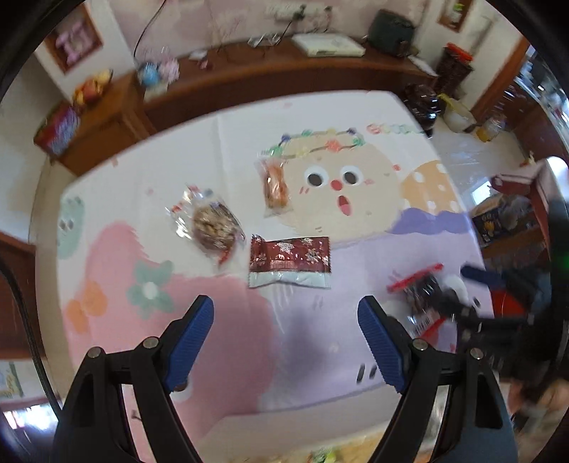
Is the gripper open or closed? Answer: The gripper is open, with its two dark fingers spread apart.
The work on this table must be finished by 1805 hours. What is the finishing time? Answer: The work must be finished by 1805 hours.
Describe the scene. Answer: A wrist camera looks down at a table with a pastel patterned covering that includes a cartoon face. Several small brown items, some in clear wrapping, lie on it. Wooden furniture stands in the blurry background.
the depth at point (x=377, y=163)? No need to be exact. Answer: Depth: 26 centimetres.
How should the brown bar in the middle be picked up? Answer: Grip it gently by its opposite edges so that it doesn't get crushed or broken.
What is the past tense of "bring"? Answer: Brought
